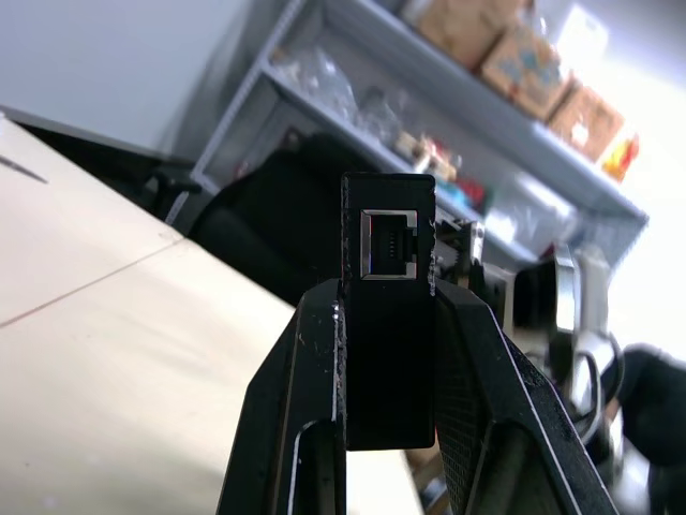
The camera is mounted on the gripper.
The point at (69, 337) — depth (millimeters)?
312 mm.
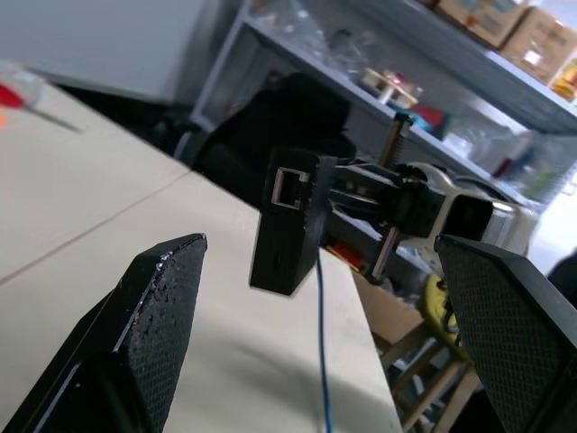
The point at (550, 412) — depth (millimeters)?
61 mm.
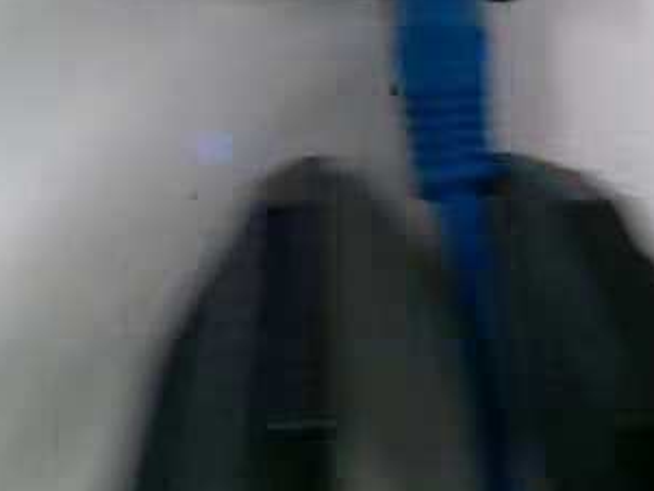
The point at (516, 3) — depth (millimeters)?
115 mm.
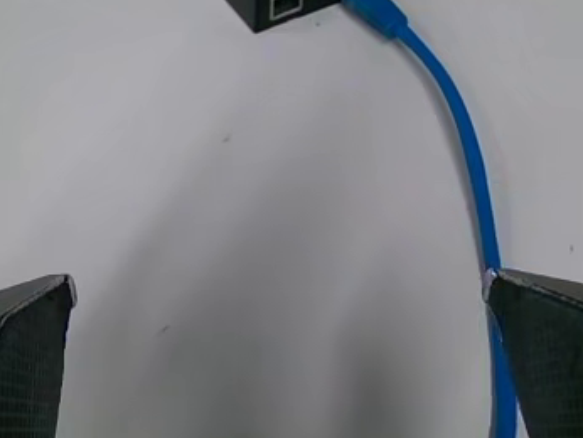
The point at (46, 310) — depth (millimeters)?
86 mm.
